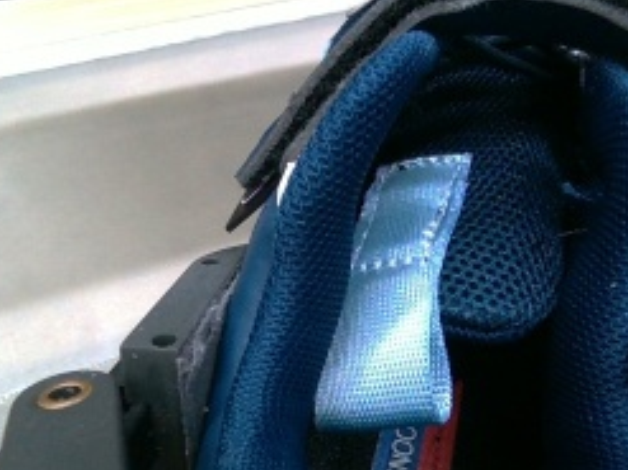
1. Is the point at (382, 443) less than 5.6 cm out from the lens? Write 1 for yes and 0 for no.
0
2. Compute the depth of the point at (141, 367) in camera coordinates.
7.3 cm
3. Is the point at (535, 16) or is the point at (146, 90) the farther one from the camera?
The point at (146, 90)
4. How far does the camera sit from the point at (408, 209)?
8.3 cm
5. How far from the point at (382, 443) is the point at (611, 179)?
5.2 cm
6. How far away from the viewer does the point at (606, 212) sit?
7.6 cm
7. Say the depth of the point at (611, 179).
7.6 cm
